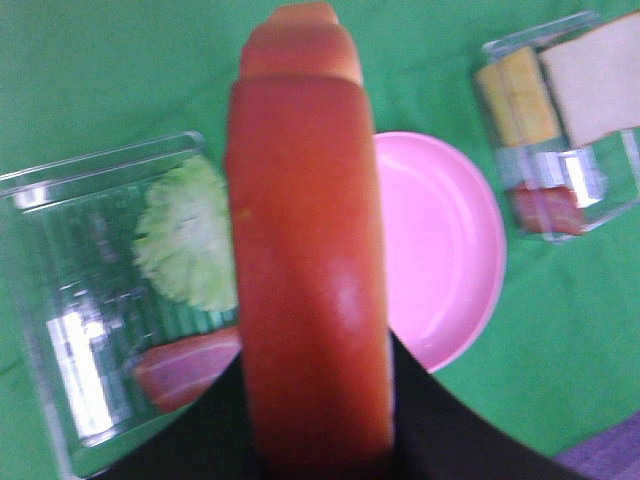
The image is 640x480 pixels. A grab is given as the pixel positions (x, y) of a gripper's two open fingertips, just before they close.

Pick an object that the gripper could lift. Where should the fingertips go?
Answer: [[504, 52], [533, 149]]

